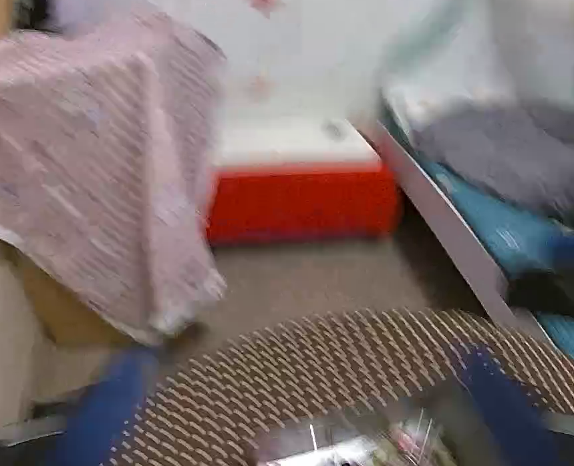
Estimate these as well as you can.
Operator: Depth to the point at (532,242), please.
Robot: About 94.7 centimetres
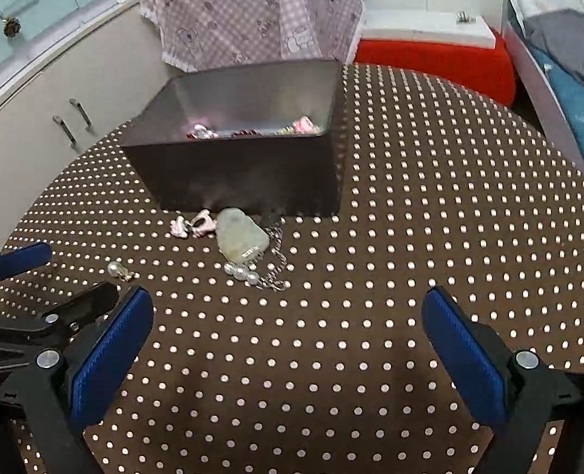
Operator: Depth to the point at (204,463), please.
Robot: About 13.9 centimetres
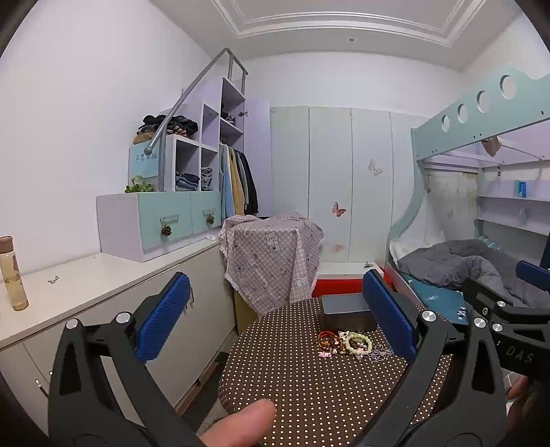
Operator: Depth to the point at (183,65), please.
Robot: About 131.9 centimetres
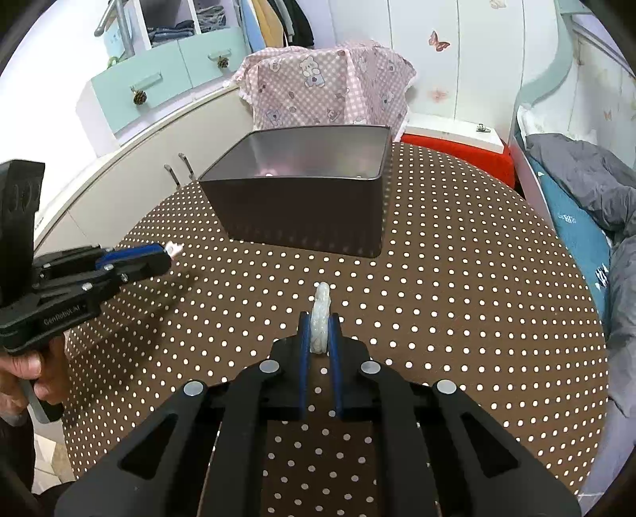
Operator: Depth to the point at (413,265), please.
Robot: About 16.8 centimetres
